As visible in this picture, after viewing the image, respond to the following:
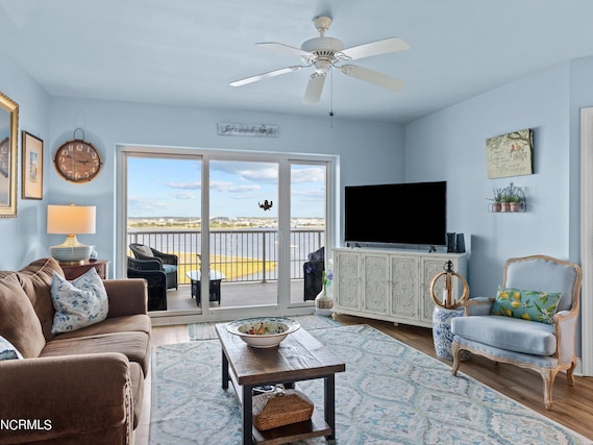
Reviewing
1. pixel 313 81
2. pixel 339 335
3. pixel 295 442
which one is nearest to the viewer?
pixel 295 442

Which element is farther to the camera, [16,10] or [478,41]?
[478,41]

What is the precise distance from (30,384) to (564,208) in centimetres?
360

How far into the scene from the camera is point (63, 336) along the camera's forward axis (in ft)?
8.40

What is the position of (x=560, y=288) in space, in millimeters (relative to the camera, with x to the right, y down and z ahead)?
(1966, 490, 3018)

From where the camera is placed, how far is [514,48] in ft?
9.64

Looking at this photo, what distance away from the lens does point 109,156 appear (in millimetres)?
4200

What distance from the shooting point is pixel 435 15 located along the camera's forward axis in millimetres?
2444

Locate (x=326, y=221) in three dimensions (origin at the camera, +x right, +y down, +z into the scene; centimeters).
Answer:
(39, -1, 518)

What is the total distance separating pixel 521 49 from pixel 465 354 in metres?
2.45

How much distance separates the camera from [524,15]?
245 cm

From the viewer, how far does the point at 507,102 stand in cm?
374

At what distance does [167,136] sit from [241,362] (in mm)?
3034

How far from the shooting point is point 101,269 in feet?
11.9

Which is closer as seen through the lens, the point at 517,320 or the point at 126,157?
the point at 517,320

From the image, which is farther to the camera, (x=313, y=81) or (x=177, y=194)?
(x=177, y=194)

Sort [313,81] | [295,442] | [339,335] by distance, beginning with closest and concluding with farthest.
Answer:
[295,442], [313,81], [339,335]

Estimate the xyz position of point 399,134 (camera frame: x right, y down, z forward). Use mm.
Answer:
(1371, -1165, 5357)

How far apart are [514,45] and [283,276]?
3355 millimetres

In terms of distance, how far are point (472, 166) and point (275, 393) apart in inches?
125

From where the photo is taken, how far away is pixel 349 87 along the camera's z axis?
3799mm

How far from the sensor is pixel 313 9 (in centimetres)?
233

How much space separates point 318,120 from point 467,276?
2483mm
